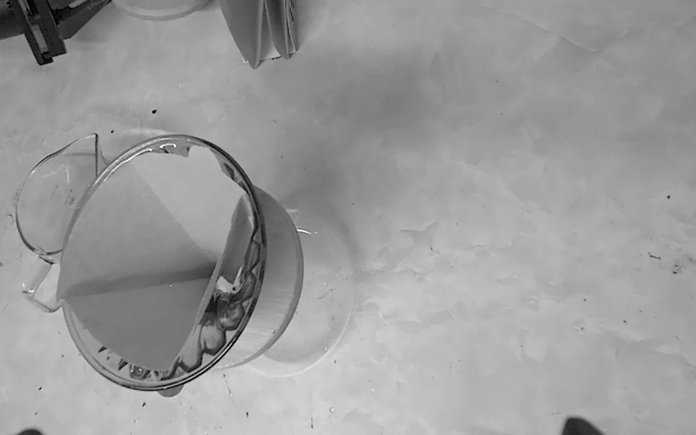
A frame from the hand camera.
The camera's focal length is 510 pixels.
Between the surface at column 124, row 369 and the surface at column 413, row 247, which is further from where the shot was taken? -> the surface at column 413, row 247
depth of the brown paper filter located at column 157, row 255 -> 10.8 inches
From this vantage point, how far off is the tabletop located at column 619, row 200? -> 14.4 inches
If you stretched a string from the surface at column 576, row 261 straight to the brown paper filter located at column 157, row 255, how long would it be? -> 10.7 inches
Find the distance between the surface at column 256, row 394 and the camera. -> 15.6 inches
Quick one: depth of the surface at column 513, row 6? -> 16.0 inches
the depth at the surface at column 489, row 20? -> 16.1 inches
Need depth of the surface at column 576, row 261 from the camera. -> 14.4 inches
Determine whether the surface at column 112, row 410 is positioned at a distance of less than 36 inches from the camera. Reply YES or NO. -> YES
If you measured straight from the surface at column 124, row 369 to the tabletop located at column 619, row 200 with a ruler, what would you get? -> 12.7 inches
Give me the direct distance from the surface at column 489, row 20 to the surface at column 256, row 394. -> 12.9 inches
